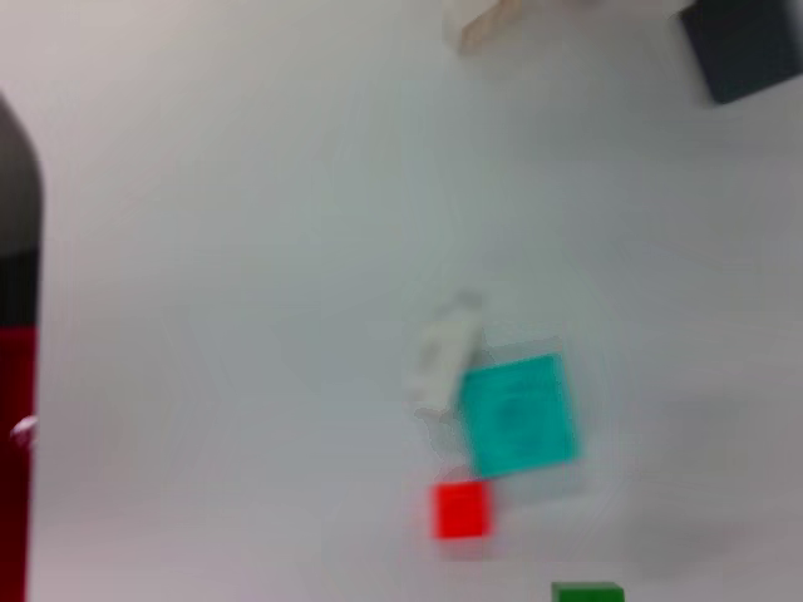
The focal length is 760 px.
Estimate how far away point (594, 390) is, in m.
0.243
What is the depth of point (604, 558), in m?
0.233
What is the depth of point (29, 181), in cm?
25.2
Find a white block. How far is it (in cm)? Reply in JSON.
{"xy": [443, 356], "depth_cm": 23.3}
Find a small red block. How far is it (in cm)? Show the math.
Location: (461, 512)
Endpoints: (432, 511), (491, 511)
Apparent span = 491 - 432 = 59 px
Actual span: about 1.8 cm
Distance from the camera = focal length * actual span / apparent span = 760 * 1.8 / 59 = 23.2 cm
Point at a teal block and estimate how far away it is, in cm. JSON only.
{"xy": [516, 414], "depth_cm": 23.2}
